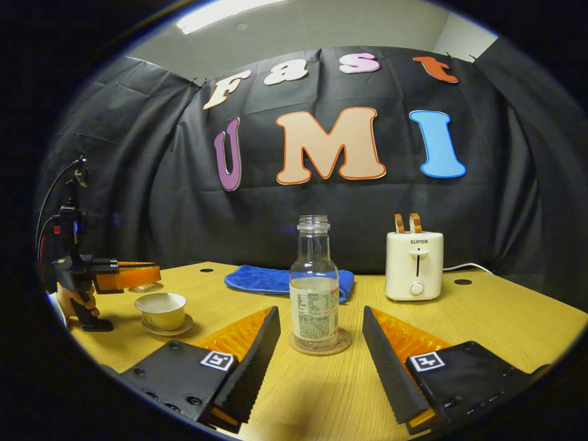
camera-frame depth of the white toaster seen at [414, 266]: 0.336 m
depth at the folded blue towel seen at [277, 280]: 0.505 m
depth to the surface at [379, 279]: 0.558 m
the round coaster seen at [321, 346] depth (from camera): 0.210 m
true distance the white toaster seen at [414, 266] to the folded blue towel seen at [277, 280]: 0.349 m
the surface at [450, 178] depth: 0.482 m
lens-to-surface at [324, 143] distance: 0.660 m
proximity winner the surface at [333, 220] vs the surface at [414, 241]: The surface at [414, 241]
